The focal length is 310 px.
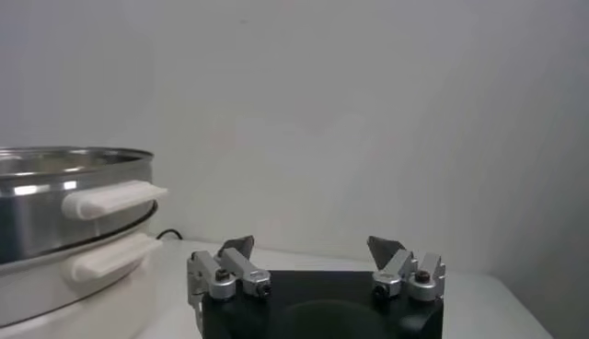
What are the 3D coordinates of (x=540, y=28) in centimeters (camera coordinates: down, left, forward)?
(-24.5, -41.0, 51.2)

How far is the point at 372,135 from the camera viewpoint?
1.942 ft

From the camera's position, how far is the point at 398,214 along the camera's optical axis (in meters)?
0.611

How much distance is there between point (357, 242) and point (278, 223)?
17.2 cm

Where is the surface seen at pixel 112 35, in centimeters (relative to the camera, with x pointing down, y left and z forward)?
(-30.1, 40.5, 66.2)

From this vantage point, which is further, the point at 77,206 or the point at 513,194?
the point at 513,194

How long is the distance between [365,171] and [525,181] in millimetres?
290

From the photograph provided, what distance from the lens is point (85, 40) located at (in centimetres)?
67.5

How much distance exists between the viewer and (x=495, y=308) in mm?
478

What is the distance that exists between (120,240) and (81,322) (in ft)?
0.268

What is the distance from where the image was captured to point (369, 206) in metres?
0.618

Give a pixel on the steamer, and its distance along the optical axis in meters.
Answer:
[64,180], 0.263 meters

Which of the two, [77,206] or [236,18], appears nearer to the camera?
[77,206]

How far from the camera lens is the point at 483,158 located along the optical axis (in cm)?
56.5

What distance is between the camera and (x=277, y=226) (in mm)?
662

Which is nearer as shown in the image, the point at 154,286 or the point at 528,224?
the point at 154,286

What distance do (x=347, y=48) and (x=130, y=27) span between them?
1.539 ft

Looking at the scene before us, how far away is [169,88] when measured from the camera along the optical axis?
65.6cm
